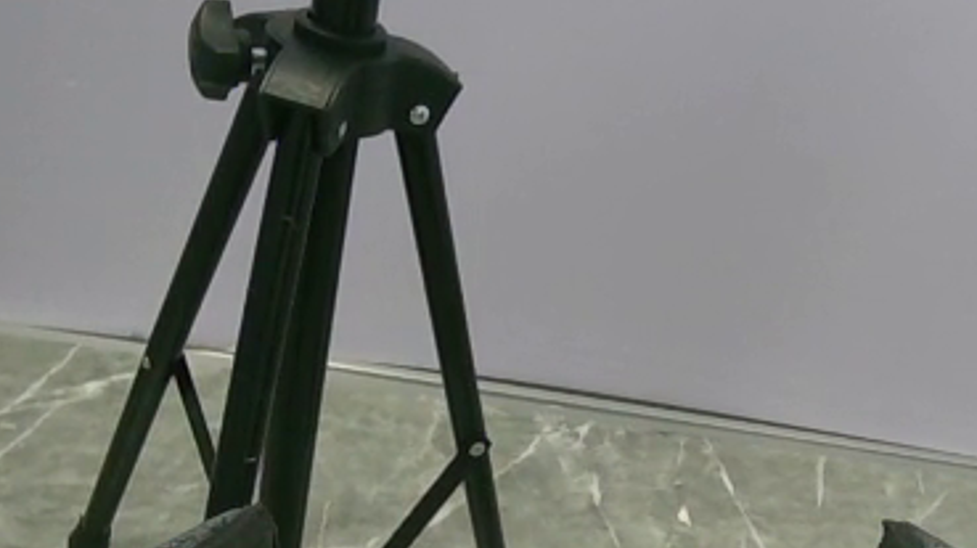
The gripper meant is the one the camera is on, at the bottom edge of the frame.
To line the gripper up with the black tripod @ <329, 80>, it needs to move 7.4 cm to the left.
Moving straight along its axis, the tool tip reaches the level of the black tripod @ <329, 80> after 16.9 cm.
